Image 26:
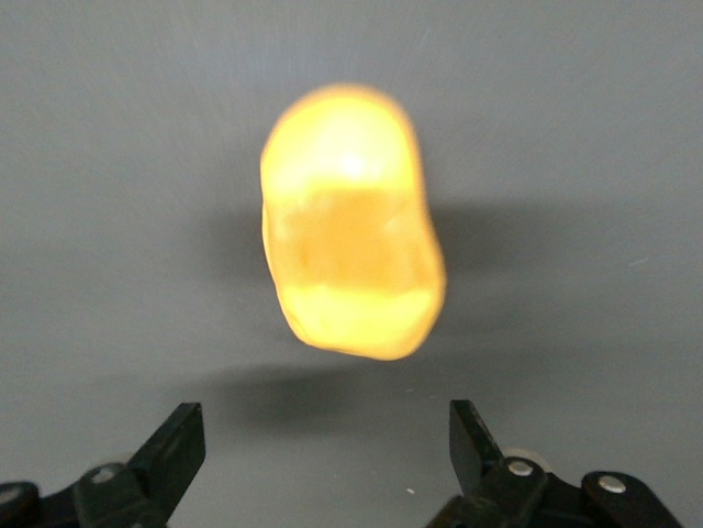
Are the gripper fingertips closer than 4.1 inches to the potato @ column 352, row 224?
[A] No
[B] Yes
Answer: B
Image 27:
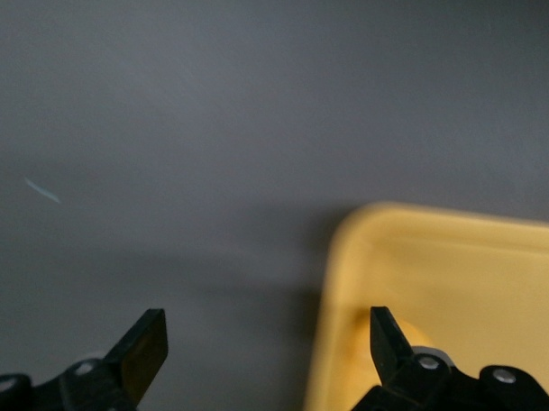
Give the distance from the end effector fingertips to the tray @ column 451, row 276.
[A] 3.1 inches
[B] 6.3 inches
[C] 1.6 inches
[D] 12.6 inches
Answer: B
